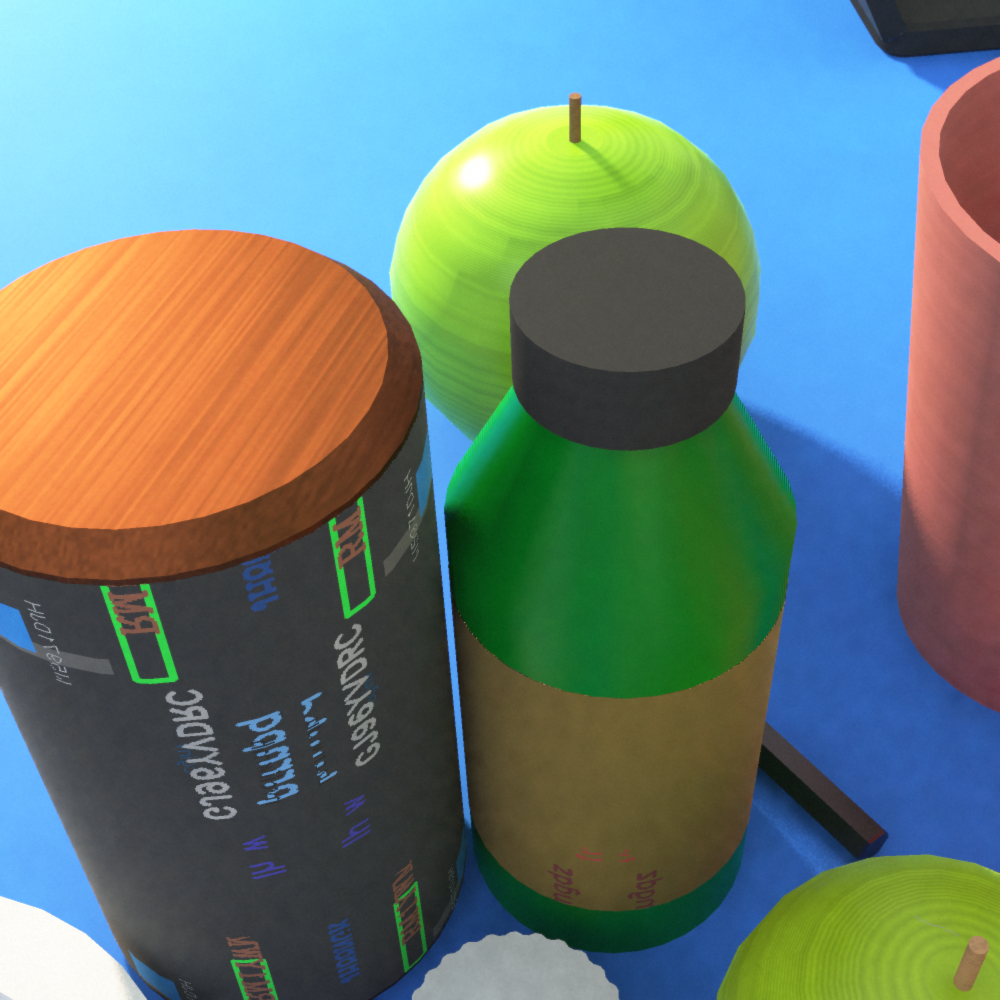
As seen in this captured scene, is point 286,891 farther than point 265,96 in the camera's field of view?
No

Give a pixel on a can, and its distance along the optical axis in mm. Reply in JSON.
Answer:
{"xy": [231, 610], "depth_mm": 168}

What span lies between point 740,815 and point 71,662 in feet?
0.39

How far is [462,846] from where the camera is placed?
256mm

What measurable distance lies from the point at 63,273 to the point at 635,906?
0.14 metres

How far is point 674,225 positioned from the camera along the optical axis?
0.956ft

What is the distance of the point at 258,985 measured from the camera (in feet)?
0.76

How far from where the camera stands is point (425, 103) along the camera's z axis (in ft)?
1.51

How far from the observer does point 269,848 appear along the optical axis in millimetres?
204

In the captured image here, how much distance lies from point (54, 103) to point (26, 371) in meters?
0.32

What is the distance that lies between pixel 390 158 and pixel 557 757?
26.8cm

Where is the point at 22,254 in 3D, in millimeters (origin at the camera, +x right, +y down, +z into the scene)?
(-135, -70, 410)

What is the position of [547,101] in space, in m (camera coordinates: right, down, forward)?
(0.015, -0.127, 0.459)

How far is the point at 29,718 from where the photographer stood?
193 mm

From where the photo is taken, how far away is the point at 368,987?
0.795 ft

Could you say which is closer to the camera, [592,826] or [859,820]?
[592,826]

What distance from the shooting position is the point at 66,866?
271 mm
